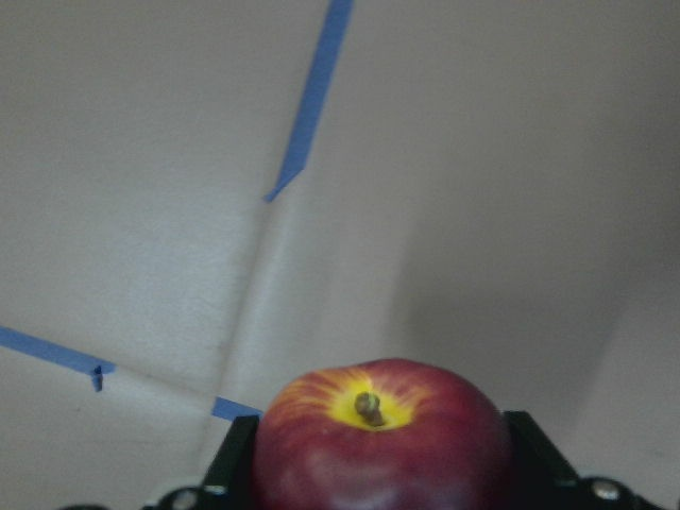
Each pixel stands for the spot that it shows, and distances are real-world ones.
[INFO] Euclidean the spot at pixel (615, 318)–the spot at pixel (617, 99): 9 cm
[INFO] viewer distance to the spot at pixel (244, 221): 22 cm
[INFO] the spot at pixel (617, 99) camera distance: 19 cm
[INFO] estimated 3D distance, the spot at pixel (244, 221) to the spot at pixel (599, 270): 15 cm
